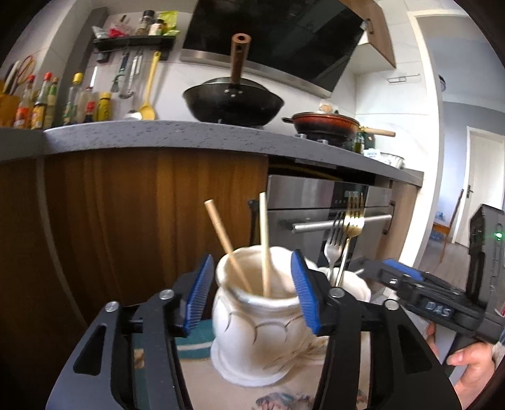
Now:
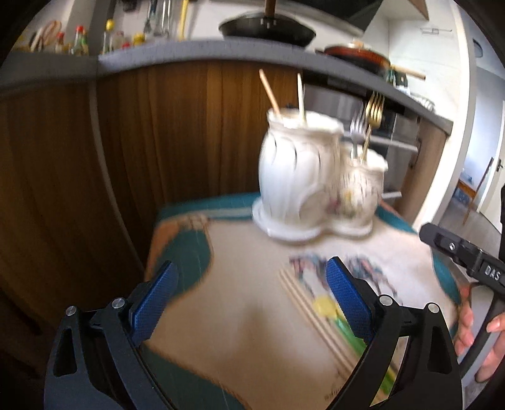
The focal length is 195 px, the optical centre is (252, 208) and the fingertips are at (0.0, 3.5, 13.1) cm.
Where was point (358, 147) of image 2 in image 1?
[335, 269]
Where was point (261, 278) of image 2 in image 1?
out of view
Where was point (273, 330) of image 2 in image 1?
out of view
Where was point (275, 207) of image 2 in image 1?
[235, 363]
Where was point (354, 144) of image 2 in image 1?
[330, 266]
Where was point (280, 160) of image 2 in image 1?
[235, 333]
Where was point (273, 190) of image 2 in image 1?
[229, 352]
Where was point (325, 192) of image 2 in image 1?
[294, 352]
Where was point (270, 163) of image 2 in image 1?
[224, 329]
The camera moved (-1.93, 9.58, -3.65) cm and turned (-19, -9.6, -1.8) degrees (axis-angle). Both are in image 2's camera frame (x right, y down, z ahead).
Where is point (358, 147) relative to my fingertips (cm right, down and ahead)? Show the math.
Same point in image 1: (335, 269)
Lens distortion: too large to triangulate
Depth ≈ 25.1 cm
Right of the camera ≈ 15.9 cm
Down from the camera ≈ -9.1 cm
Offset = (right, down, depth) - fingertips = (15.9, -9.1, 25.1) - (0.0, 3.5, 13.1) = (15.9, -12.6, 12.0) cm
Is that point where the fingertips would close? no
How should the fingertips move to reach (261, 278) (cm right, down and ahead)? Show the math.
Same point in image 1: out of view, so can't triangulate
Depth ≈ 20.3 cm
Right of the camera ≈ 1.0 cm
Down from the camera ≈ 7.6 cm
Offset = (right, down, depth) - fingertips = (1.0, 7.6, 20.3) - (0.0, 3.5, 13.1) = (1.0, 4.1, 7.2) cm
Is that point where the fingertips would close? no
